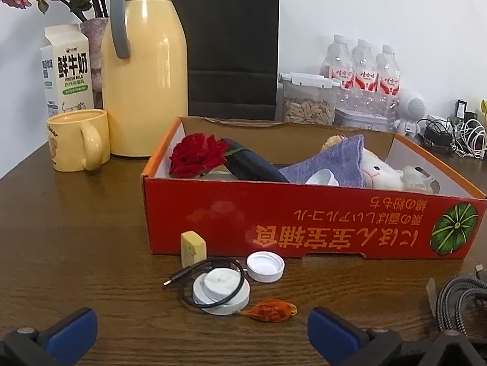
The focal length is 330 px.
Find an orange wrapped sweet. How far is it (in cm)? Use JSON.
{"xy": [272, 311], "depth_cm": 21.3}
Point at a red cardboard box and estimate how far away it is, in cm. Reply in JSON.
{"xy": [316, 229], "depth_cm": 25.9}
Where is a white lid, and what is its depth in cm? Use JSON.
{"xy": [265, 267], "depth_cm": 25.4}
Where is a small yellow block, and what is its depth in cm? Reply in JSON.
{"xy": [193, 248], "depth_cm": 24.3}
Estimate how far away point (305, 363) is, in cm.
18.6
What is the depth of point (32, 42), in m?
0.61
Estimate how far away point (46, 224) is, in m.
0.33
